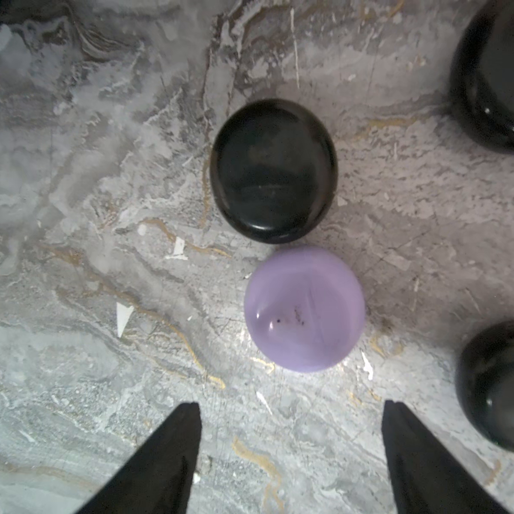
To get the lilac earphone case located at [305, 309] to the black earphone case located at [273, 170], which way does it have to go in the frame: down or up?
up
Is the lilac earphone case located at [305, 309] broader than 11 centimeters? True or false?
False
